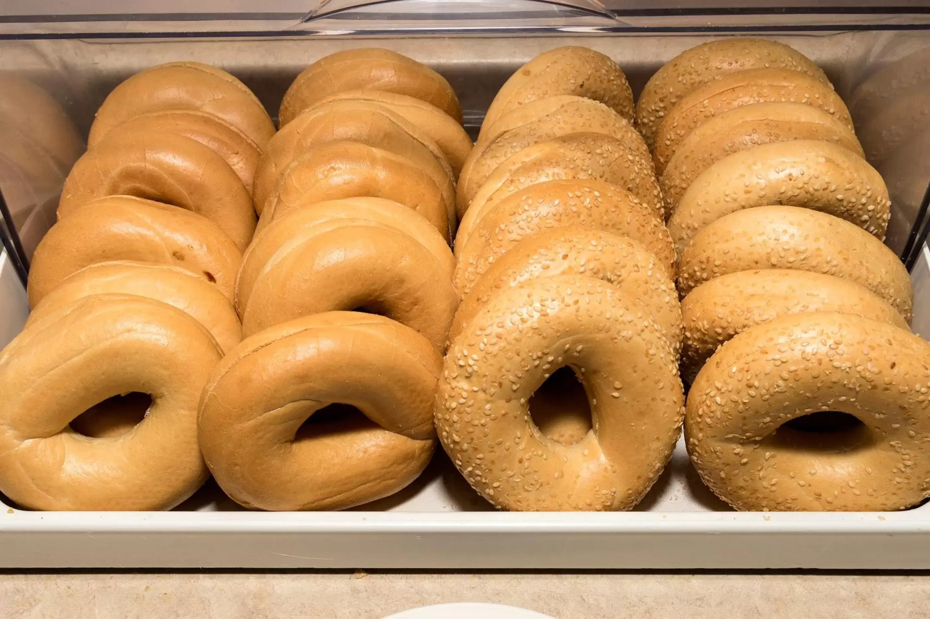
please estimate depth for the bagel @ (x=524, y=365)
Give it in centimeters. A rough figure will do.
50 centimetres
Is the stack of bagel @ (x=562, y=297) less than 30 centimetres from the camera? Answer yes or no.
no
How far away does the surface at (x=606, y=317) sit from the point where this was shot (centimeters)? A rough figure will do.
50 centimetres
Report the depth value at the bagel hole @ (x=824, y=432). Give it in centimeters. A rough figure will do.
54 centimetres
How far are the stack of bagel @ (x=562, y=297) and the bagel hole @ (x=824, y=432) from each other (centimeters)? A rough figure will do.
15 centimetres
